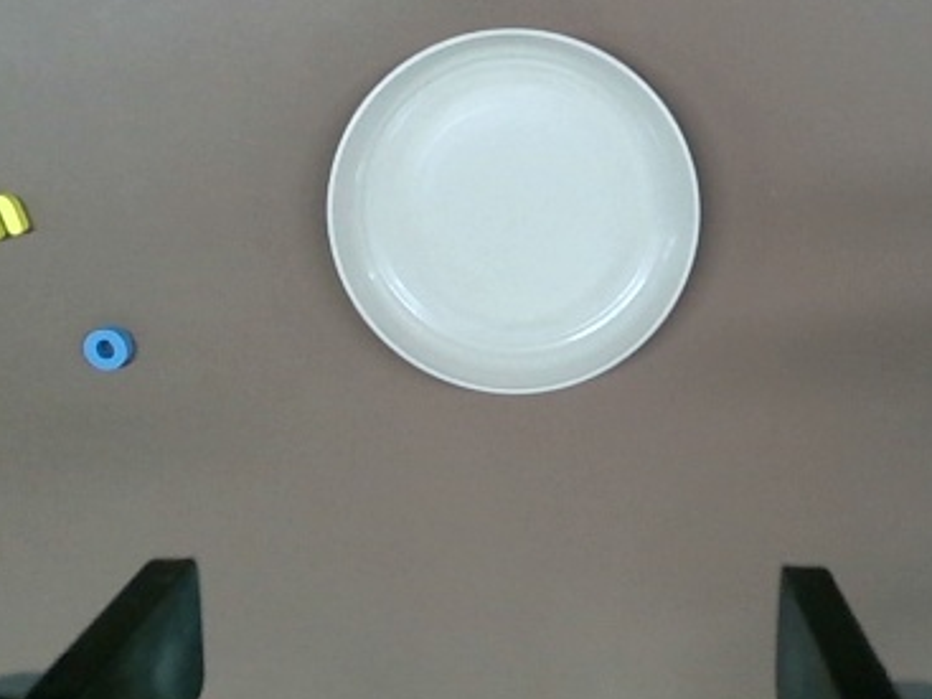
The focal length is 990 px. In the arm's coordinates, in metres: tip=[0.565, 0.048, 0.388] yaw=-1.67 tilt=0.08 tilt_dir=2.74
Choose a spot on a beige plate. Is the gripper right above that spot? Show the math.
Beige plate: at (514, 209)
Where the gripper would land: (551, 208)
Error right in the picture ~ -0.020 m
Error up in the picture ~ -0.001 m
Picture right, in the arm's axes = (cos(yaw), sin(yaw)) = (cos(-1.67), sin(-1.67)) = (-0.099, -0.995)
Picture up, in the arm's axes = (-sin(yaw), cos(yaw)) = (0.995, -0.099)
Move = error right * picture right + error up * picture up = -0.020 * (-0.099, -0.995) + (-0.001) * (0.995, -0.099) = (0.001, 0.020) m
New position = tip + move = (0.565, 0.048) + (0.001, 0.020) = (0.566, 0.068) m
Length of the move = sqrt(0.001**2 + 0.020**2) = 0.02002 m
Lined up (within 0.02 m)? 0.02002 >= 0.02, so no
